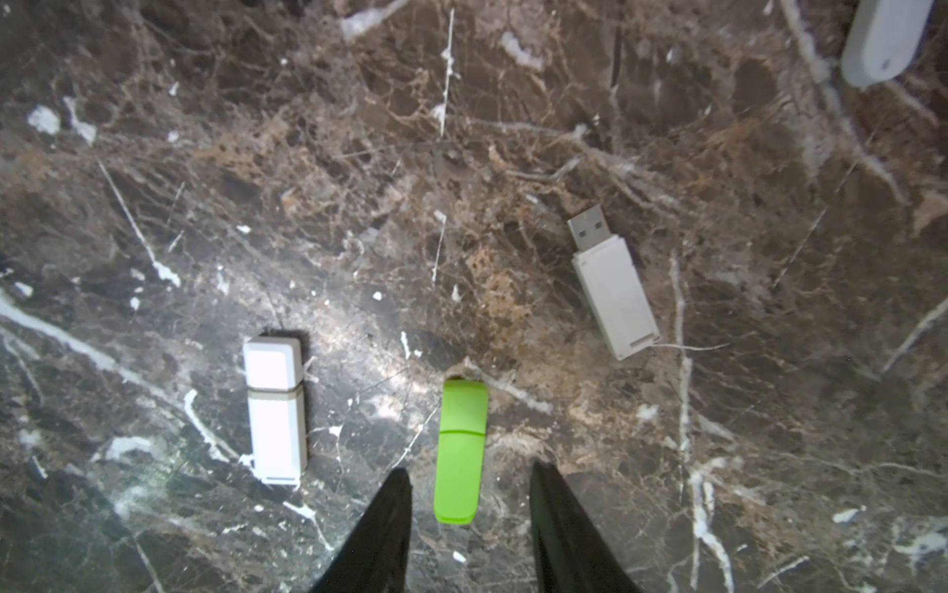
Which arrow key, right or left, moves a cursor on this image from the open drive at <613, 292> toward the green drive at <461, 451>?
Left
Cutting the print down the middle and keeping only the left piece, would you still have most of the capped drive at <275, 411>?
Yes
In the camera's view, which way would the open drive at <613, 292> need to slide to line up with the capped drive at <275, 411>: right or left?
Left
